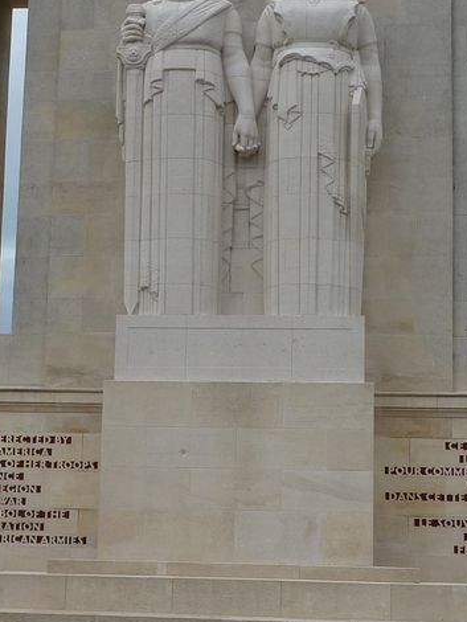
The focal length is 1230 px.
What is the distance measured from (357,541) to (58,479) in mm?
4590

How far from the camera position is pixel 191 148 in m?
16.5

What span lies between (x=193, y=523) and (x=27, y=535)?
3.16m

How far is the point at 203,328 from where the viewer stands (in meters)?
15.8

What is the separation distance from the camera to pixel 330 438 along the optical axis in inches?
597

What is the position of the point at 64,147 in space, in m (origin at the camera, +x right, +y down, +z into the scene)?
(-2.53, -2.44, 18.49)

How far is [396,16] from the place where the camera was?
1841 centimetres

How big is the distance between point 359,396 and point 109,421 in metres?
3.13

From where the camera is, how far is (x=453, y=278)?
17764 millimetres

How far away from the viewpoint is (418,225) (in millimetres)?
17887

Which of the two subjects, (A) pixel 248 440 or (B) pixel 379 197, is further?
(B) pixel 379 197

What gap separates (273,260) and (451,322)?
2.99 metres

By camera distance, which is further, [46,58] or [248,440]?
[46,58]

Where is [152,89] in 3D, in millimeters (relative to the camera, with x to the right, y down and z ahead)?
(-1084, -2971, 16637)

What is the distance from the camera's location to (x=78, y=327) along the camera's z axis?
1791 cm

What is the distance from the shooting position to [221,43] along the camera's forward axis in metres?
16.9

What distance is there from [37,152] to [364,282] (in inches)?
209

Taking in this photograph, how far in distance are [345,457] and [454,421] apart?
2.59 metres

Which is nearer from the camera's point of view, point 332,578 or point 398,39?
point 332,578

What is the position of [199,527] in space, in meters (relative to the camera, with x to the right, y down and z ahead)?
(-0.42, 2.65, 15.01)

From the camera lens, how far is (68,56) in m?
18.8
